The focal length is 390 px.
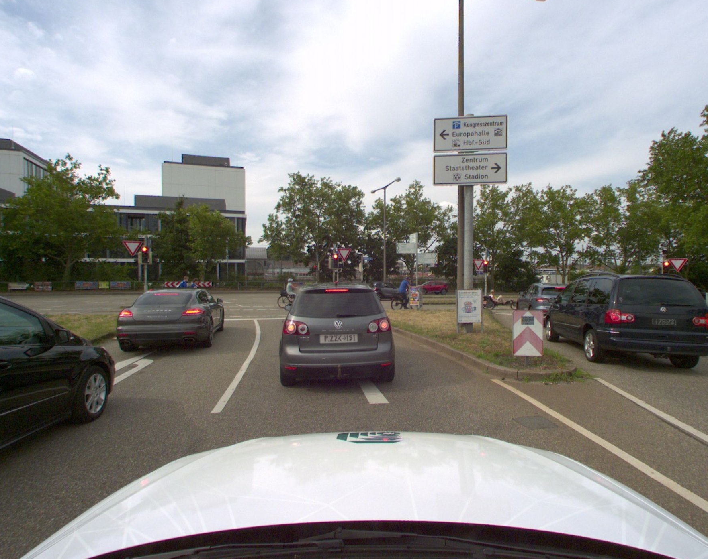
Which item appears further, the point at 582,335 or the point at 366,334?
the point at 582,335

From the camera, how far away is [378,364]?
5.60 metres

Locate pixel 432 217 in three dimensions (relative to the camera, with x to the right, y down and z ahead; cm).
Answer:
(911, -707, 4498)

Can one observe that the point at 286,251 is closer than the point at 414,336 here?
No

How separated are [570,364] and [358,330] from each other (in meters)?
3.68

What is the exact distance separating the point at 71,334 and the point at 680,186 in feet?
151

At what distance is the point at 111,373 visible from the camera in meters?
4.94

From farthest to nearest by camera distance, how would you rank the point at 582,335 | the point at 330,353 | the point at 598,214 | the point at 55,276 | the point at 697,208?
the point at 598,214
the point at 55,276
the point at 697,208
the point at 582,335
the point at 330,353

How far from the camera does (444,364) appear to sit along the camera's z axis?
279 inches

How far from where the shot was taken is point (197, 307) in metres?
8.90

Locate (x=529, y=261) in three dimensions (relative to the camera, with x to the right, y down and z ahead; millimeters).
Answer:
(23770, -2362, 52106)

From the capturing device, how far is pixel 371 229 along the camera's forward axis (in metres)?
46.5

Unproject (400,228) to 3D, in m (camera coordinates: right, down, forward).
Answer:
(5.31, -5.73, 44.29)

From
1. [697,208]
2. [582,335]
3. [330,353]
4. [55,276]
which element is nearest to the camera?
[330,353]

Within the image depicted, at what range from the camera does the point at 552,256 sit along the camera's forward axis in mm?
55185

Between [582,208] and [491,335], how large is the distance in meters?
54.7

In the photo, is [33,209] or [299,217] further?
[299,217]

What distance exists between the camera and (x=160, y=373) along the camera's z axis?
22.3 feet

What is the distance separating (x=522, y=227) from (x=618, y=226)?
76.0ft

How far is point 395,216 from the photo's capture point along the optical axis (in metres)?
43.8

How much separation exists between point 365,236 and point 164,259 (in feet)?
76.6

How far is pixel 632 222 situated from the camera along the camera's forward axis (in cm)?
5360

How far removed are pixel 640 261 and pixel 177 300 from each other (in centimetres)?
6829
